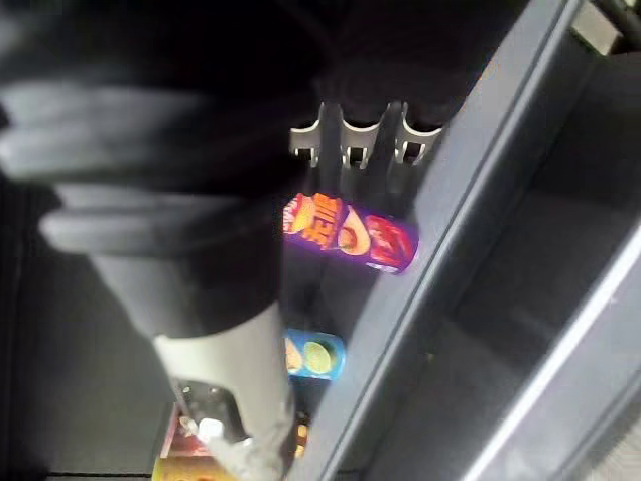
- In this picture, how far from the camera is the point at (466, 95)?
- Around 92 millimeters.
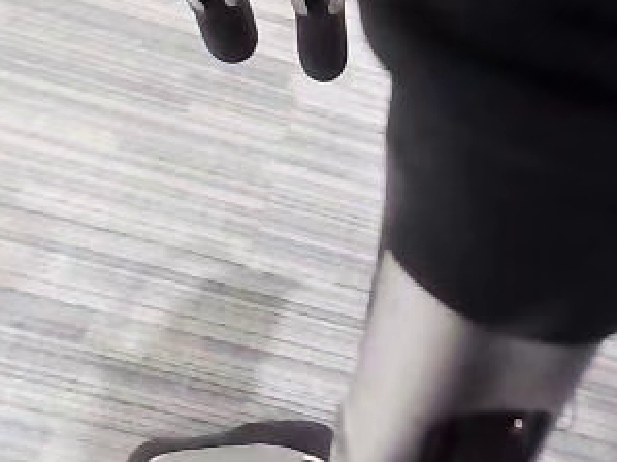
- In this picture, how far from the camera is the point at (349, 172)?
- Around 609 millimeters.
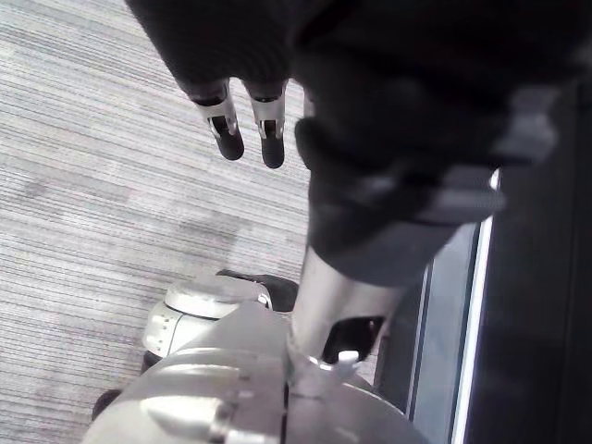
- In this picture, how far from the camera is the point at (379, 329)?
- Around 79 millimeters.
